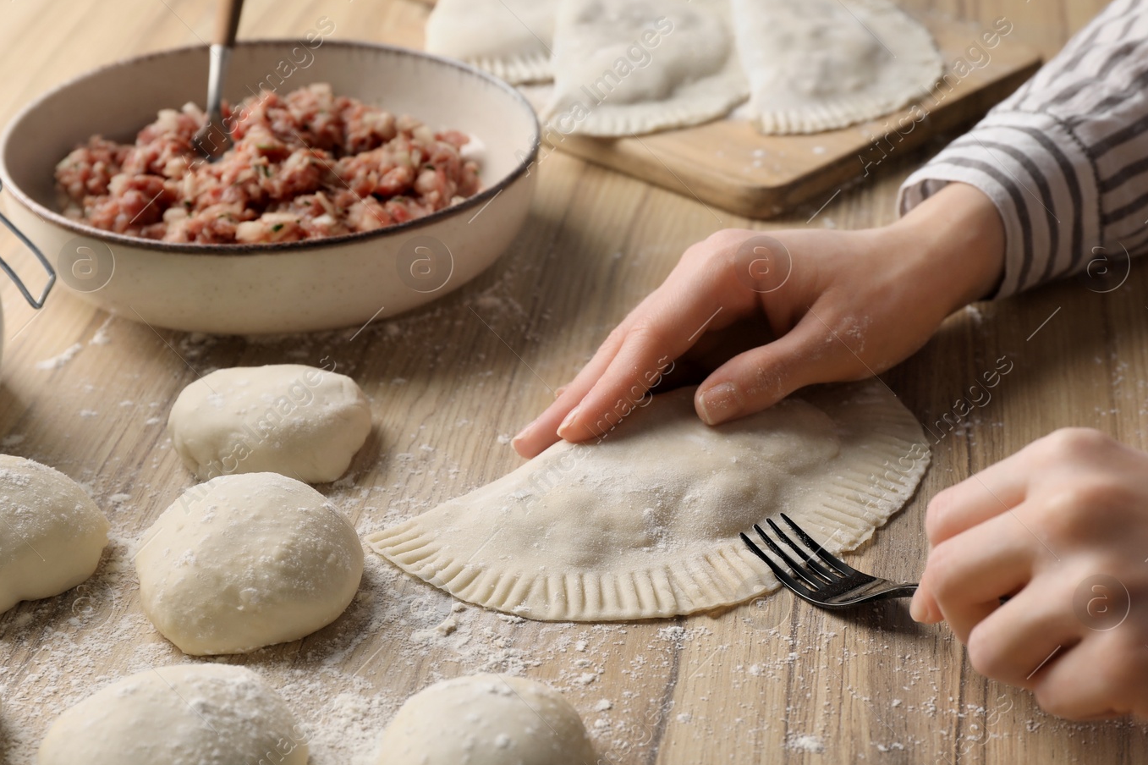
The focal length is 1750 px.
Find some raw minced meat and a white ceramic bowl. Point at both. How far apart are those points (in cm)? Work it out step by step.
Raw minced meat: at (269, 173), depth ≈ 64.0 cm
White ceramic bowl: at (273, 266), depth ≈ 59.5 cm
Gap across the image ≈ 4.0 cm
Depth gap = 64.0 - 59.5 = 4.5 cm
Total distance = √(gap across the image² + depth gap²) = √(4.0² + 4.5²) = 6.0 cm
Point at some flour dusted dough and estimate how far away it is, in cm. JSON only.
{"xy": [668, 508], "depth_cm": 54.1}
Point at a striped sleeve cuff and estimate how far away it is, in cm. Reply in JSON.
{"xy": [1024, 192], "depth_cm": 63.0}
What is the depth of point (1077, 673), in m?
0.456
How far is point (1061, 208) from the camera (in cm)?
63.8
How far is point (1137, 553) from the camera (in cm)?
45.8
